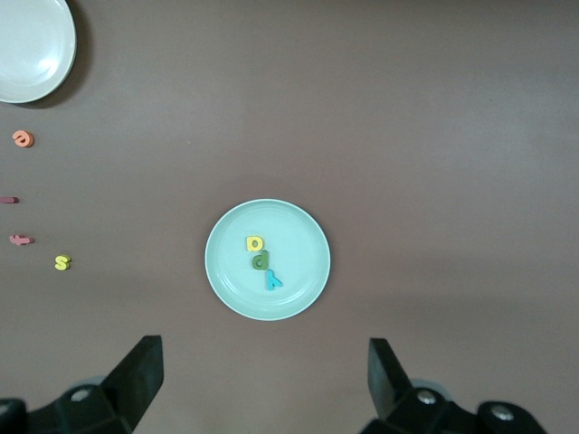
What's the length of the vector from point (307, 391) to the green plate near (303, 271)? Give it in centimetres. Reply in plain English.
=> The distance of point (307, 391) from the green plate near (303, 271) is about 22.3 cm.
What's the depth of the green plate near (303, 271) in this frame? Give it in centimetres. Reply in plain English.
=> The depth of the green plate near (303, 271) is 57.4 cm.
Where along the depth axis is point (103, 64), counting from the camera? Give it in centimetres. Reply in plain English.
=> Seen from the camera, point (103, 64) lies at a depth of 54.0 cm.
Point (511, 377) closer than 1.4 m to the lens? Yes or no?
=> yes
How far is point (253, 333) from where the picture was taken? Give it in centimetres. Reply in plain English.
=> Point (253, 333) sits 60.1 cm from the camera.
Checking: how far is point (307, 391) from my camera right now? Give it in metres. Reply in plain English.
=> The estimated depth of point (307, 391) from the camera is 0.615 m.
